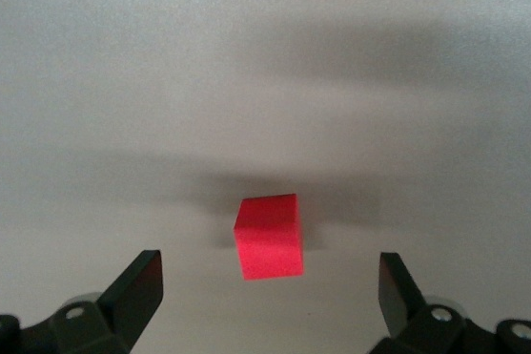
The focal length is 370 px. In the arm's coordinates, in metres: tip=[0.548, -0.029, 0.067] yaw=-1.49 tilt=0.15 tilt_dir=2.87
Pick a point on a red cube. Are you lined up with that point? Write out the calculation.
Red cube: pixel (267, 226)
Going straight down, the gripper lands at: (277, 245)
Gap right in the picture ≈ -0.005 m
Gap up in the picture ≈ 0.009 m
Picture right, in the arm's axes = (cos(yaw), sin(yaw)) = (cos(-1.49), sin(-1.49)) = (0.081, -0.997)
Picture up, in the arm's axes = (-sin(yaw), cos(yaw)) = (0.997, 0.081)
Move = gap right · picture right + gap up · picture up = -0.005 · (0.081, -0.997) + 0.009 · (0.997, 0.081) = (0.009, 0.006) m
Target = tip + move = (0.548, -0.029) + (0.009, 0.006) = (0.557, -0.023) m
Distance to move = √(0.009² + 0.006²) = 0.011 m
Lined up (within 0.02 m)? 0.011 < 0.02, so yes
